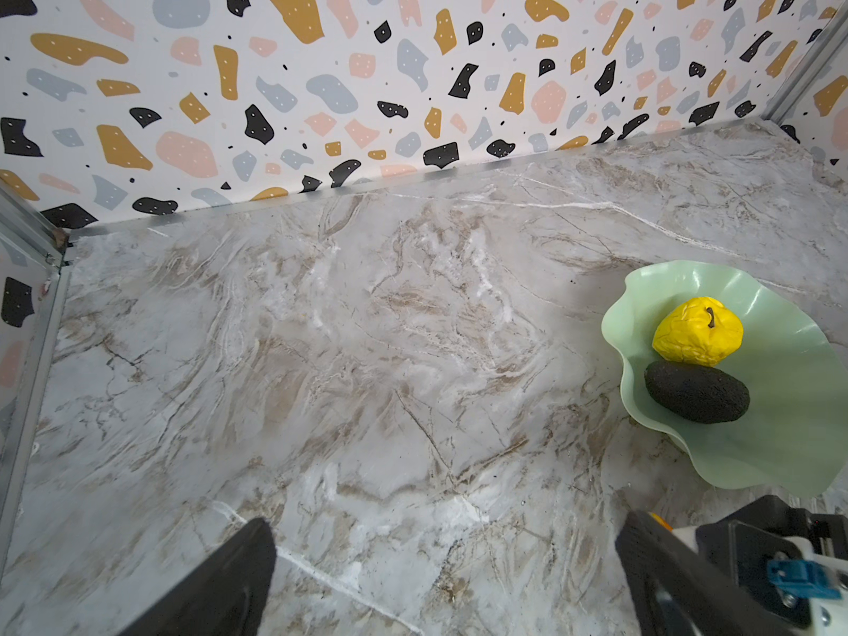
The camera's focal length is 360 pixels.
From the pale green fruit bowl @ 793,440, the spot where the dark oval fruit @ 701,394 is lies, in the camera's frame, 8 cm to the left, 4 cm up and 0 cm forward.
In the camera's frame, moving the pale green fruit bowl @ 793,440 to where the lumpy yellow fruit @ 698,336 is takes 8 cm to the left, 9 cm up and 1 cm forward.
